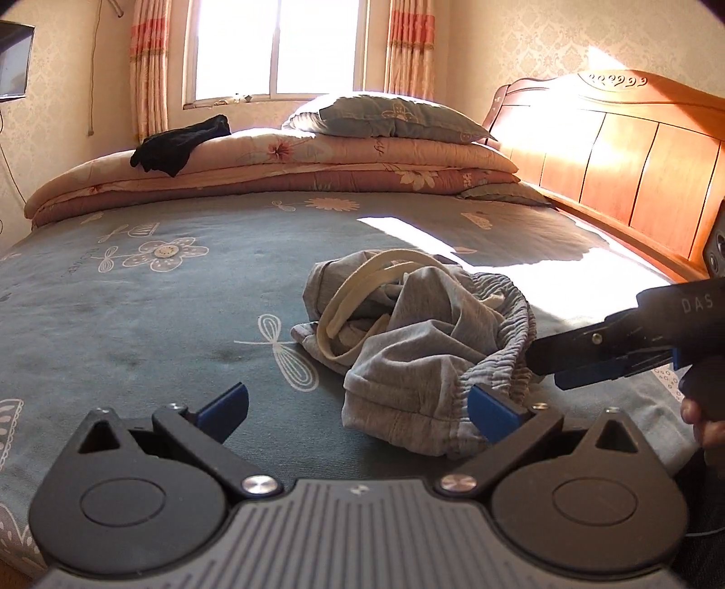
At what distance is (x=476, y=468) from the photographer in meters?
0.07

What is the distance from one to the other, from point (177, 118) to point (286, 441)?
8.944 feet

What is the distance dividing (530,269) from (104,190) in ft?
4.12

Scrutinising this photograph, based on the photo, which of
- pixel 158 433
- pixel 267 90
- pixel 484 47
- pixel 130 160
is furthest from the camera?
pixel 267 90

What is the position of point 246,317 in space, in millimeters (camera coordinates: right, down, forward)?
(-138, 14, 399)

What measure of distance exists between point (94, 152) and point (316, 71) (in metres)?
1.82

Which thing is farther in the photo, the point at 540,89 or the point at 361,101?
the point at 540,89

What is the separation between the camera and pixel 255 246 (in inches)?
23.95

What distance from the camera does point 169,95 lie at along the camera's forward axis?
192.0 centimetres

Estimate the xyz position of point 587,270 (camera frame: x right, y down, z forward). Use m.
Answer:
(0.510, -0.078, 0.625)

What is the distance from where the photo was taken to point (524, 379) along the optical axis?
0.688ft

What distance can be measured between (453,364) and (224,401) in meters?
0.16

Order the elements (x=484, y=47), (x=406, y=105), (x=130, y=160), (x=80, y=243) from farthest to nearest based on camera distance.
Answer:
(x=484, y=47), (x=406, y=105), (x=130, y=160), (x=80, y=243)

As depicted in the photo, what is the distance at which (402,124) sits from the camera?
1016 millimetres

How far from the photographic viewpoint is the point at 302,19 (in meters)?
1.91

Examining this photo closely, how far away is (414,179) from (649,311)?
43.24 inches

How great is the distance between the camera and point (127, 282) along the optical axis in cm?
46.2

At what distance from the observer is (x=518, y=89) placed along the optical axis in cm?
139.5

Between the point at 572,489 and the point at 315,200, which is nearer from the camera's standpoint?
the point at 572,489

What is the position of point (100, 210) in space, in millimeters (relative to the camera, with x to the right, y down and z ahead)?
(-888, -326, 879)

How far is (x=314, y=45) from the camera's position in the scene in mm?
2059

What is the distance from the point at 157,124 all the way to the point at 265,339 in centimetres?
249.5

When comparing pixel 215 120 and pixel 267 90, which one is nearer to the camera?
pixel 215 120
